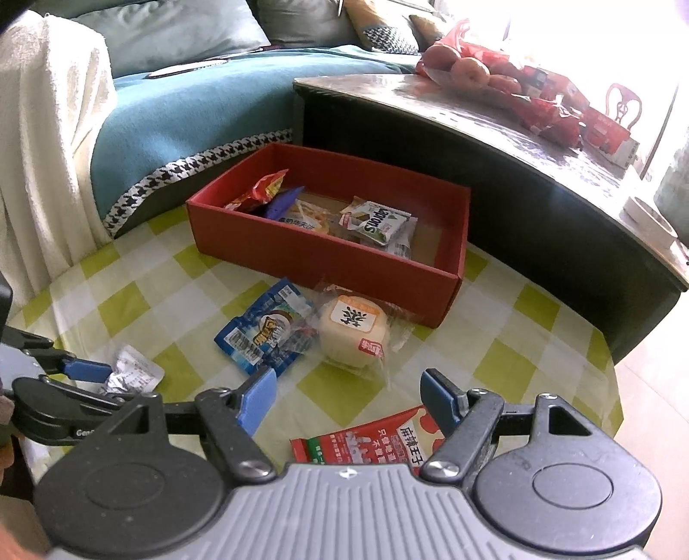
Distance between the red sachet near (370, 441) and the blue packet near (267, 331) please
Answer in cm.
~12 centimetres.
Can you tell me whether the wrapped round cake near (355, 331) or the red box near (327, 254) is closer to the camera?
The wrapped round cake.
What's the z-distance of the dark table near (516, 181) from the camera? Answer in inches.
~12 inches.
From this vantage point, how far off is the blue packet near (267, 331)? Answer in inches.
~11 inches.
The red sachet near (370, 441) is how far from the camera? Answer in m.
~0.22 metres.
